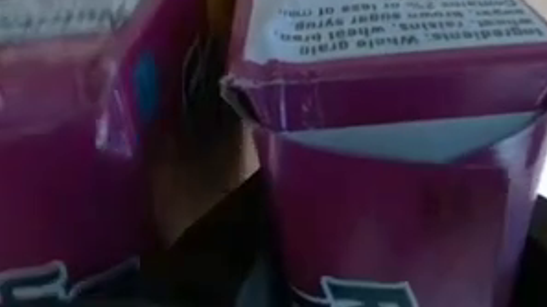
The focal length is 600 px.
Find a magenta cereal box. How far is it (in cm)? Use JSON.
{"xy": [391, 102], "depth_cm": 6.2}
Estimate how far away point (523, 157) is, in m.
0.07
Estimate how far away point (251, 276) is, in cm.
6.5
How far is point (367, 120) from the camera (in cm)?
6.2
